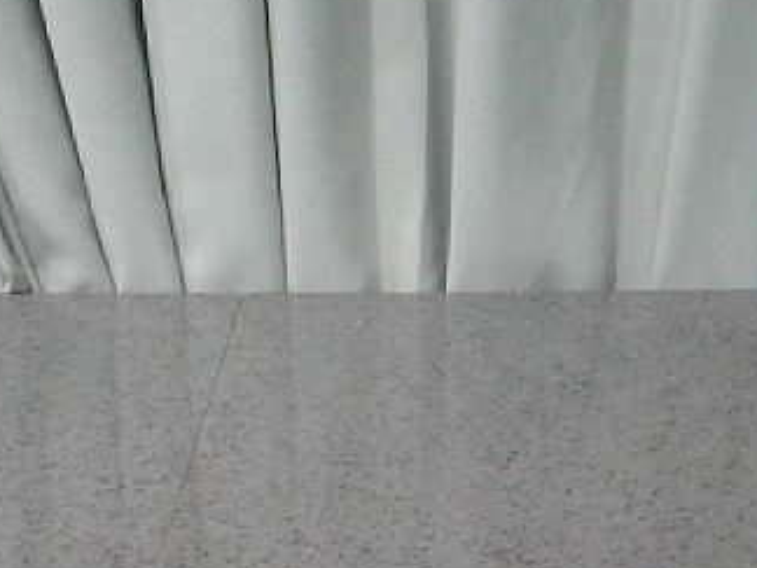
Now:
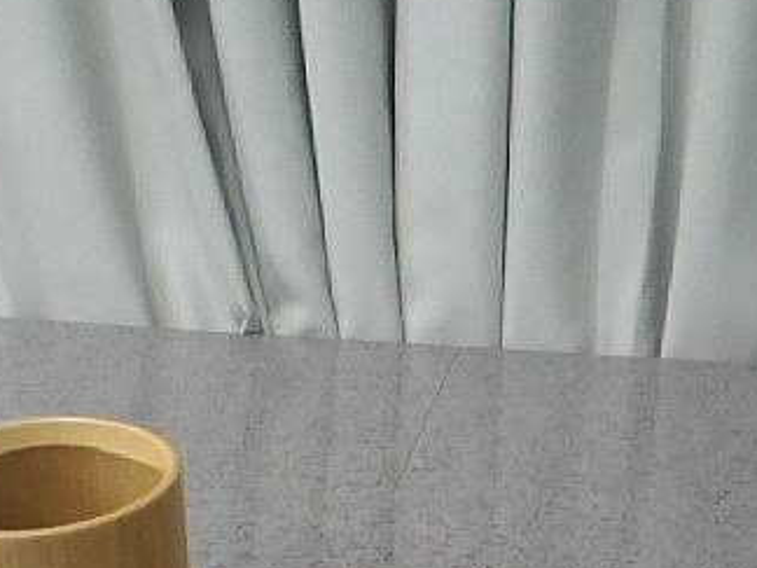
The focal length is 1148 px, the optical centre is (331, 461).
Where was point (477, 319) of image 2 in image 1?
[259, 262]
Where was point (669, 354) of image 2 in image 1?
[454, 287]
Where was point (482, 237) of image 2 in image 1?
[254, 179]
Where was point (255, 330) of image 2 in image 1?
[22, 289]
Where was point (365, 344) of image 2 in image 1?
[144, 298]
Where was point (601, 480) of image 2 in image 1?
[393, 450]
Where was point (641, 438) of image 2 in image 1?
[430, 394]
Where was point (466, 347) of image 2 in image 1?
[250, 293]
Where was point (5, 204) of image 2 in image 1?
out of view
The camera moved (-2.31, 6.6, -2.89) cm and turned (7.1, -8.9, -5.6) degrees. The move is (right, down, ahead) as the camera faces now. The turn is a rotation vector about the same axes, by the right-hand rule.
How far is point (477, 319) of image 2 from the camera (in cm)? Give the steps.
In image 1: (259, 262)
Lens distortion: small
Corrected for the turn = (259, 262) rotated by (-7.1, 8.9, 5.6) degrees = (450, 409)
Disparity in y = 409 − 319 = 90 px
Pixels from centre = 409 − 461 = -52 px
Depth = (focal length × move down − pixels from centre × move ahead) / disparity = (1148 × 6.6 − (-52) × (-2.89)) / 90 = (7576.8 − 150.28) / 90 = 7426.52 / 90 = 82.5 cm
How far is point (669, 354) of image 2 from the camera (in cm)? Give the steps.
In image 1: (454, 287)
Lens distortion: small
Corrected for the turn = (454, 287) rotated by (-7.1, 8.9, 5.6) degrees = (647, 449)
Disparity in y = 449 − 354 = 95 px
Pixels from centre = 449 − 461 = -12 px
Depth = (focal length × move down − pixels from centre × move ahead) / disparity = (1148 × 6.6 − (-12) × (-2.89)) / 95 = (7576.8 − 34.68) / 95 = 7542.12 / 95 = 79.4 cm
